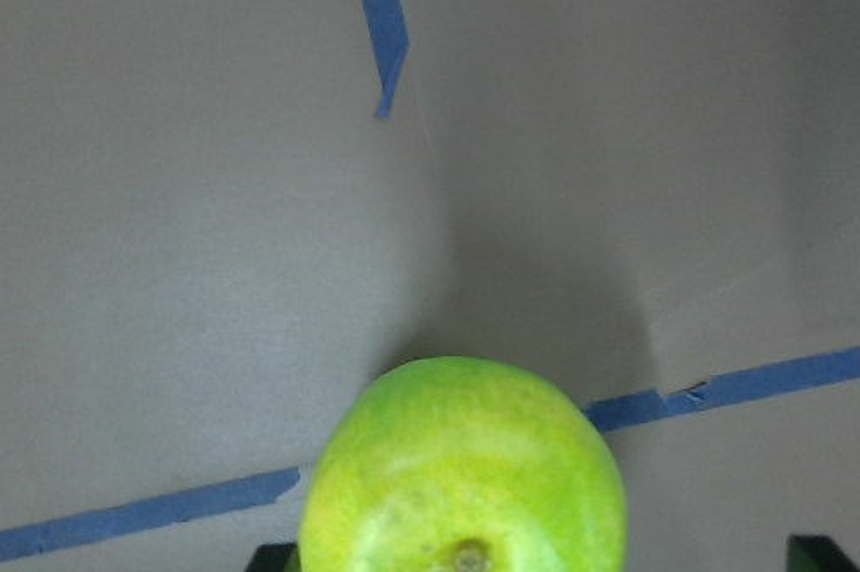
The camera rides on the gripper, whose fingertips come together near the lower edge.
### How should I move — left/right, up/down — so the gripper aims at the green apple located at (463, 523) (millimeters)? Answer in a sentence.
Correction is 16 mm left and 1 mm up.

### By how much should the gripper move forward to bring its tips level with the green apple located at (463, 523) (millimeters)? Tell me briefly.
17 mm in the pointing direction.

